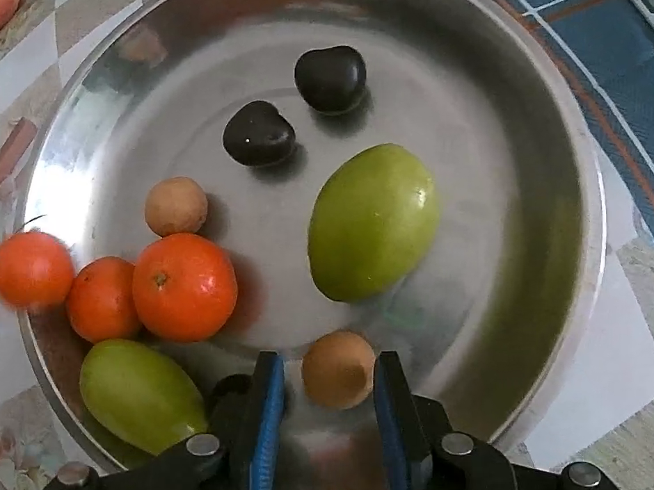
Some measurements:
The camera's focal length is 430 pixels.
- With y pointing up, when moving the mouse from the small dark fruit seen at [332, 74] to the green mango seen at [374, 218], is the vertical offset positive or negative?
(A) negative
(B) positive
- (A)
- Seen through the front of a slide of this image, which side holds the metal plate seen at [490, 315], right or left?
(A) left
(B) right
- (B)
